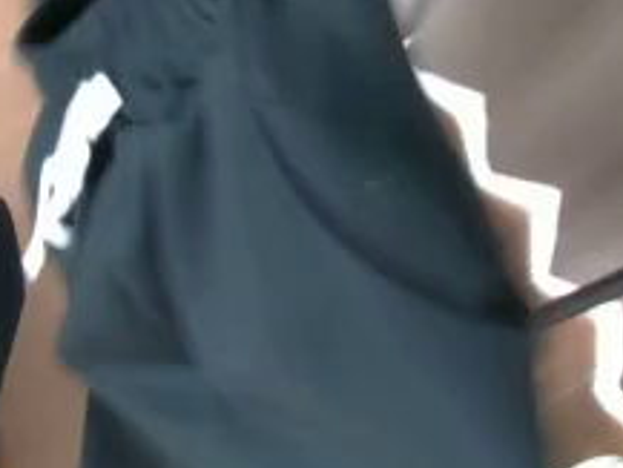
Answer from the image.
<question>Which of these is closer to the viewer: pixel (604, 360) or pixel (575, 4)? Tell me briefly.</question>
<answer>Pixel (575, 4) is nearer the lens.</answer>
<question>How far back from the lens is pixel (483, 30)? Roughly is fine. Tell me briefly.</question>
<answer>Its depth is about 4ft.</answer>
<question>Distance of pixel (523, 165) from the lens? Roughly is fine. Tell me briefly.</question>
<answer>Around 5ft.</answer>
